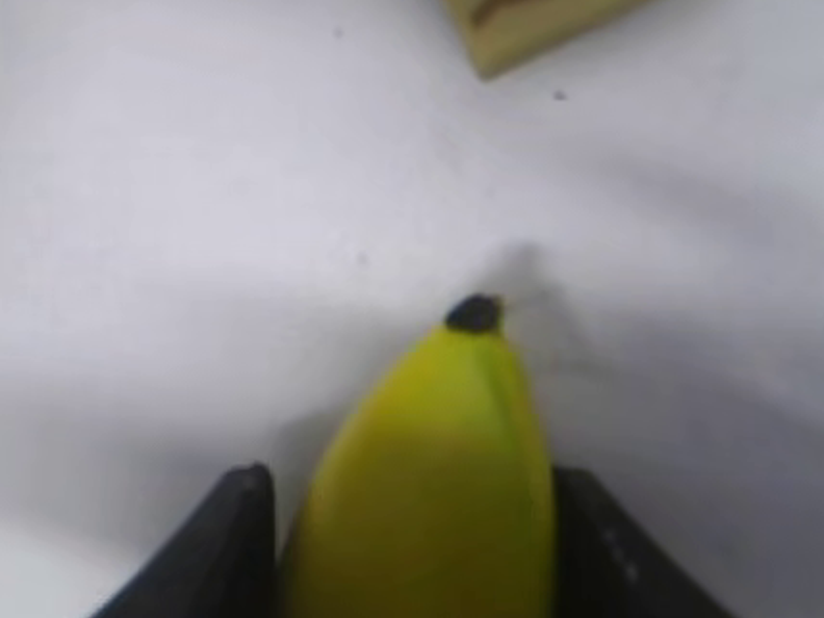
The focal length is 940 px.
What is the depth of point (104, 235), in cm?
13.3
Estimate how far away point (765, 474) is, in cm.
12.1
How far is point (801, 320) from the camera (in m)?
0.117
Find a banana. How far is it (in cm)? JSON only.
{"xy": [416, 580], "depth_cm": 9.8}
